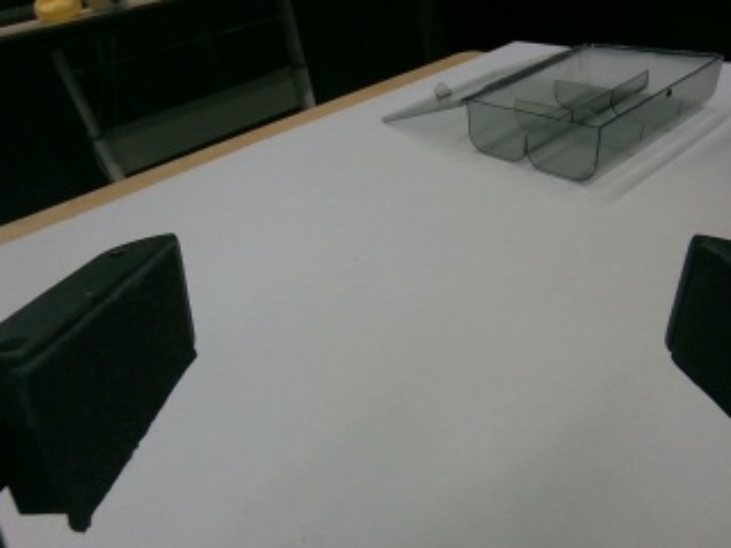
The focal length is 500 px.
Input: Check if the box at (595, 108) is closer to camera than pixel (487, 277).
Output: No
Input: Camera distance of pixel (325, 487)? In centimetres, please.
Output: 20.2 centimetres, roughly.
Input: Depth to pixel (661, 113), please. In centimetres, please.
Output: 37.1 centimetres.
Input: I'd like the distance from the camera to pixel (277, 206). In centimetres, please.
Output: 41.2 centimetres.
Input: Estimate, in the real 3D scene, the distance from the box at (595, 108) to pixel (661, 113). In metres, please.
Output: Close to 0.083 metres.
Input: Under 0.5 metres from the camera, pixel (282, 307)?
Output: Yes
